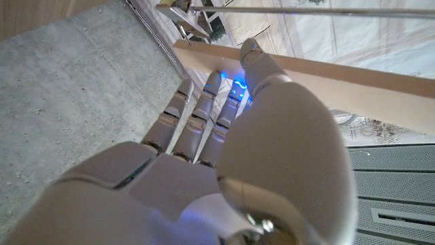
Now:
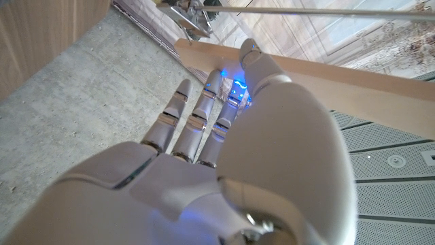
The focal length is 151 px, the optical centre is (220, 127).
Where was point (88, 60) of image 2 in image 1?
[78, 38]
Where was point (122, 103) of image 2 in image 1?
[103, 92]
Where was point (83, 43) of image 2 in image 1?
[77, 20]
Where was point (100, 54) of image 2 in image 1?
[93, 36]
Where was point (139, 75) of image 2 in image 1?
[129, 68]
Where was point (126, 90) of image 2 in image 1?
[110, 80]
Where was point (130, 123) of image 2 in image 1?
[106, 114]
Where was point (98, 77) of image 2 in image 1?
[84, 59]
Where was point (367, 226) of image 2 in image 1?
out of view
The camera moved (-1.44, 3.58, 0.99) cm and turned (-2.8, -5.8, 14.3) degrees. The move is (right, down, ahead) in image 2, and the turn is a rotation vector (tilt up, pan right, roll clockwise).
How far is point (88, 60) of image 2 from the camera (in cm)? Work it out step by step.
In image 1: (78, 38)
Lens distortion: small, but non-square pixels can throw off triangulation
Estimated depth ≈ 48.1 cm
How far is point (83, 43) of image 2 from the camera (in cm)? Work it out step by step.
In image 1: (77, 20)
Lens distortion: small, but non-square pixels can throw off triangulation
Estimated depth ≈ 48.2 cm
